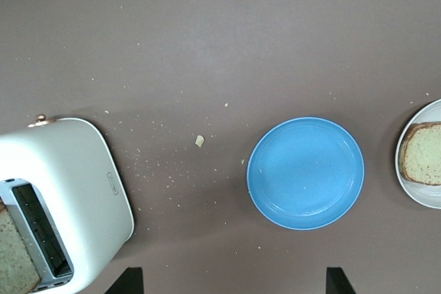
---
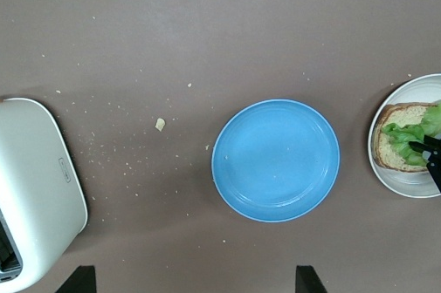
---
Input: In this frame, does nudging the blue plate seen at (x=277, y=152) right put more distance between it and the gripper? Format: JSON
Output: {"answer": true}
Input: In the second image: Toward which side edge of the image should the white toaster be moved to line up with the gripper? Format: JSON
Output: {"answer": "right"}
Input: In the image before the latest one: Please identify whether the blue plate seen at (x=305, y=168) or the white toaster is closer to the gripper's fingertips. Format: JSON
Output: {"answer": "white toaster"}
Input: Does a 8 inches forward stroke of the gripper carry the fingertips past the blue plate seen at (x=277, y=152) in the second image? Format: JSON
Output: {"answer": false}
